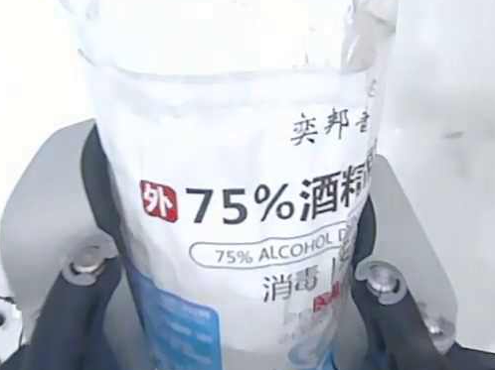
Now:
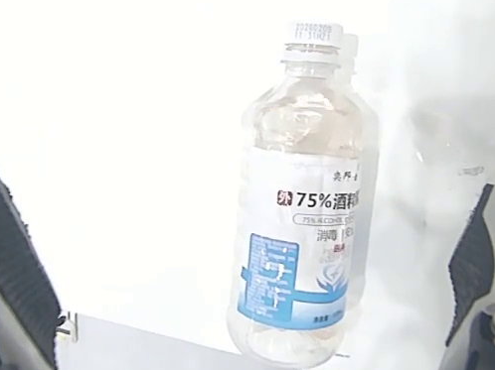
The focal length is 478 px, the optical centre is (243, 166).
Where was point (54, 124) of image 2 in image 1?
[69, 95]
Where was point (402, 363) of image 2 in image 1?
hidden
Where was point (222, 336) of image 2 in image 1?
hidden
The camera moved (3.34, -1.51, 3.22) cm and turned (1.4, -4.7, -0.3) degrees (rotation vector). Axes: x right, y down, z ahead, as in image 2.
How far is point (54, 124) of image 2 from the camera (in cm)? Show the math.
Match in image 1: (69, 95)
Lens distortion: small
With the camera's turn undone = (69, 95) rotated by (-1.4, 4.7, 0.3) degrees = (113, 108)
Parallax in x = 113 - 54 = 59 px
Pixels from centre = 113 - 243 = -130 px
Depth = (focal length * move right - pixels from centre * move ahead) / parallax = (478 * 3.34 - (-130) * 3.22) / 59 = (1596.52 - (-418.6)) / 59 = 2015.12 / 59 = 34.2 cm
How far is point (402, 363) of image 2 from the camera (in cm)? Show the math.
Match in image 1: hidden, so can't triangulate
Depth by eye ≈ 29.3 cm
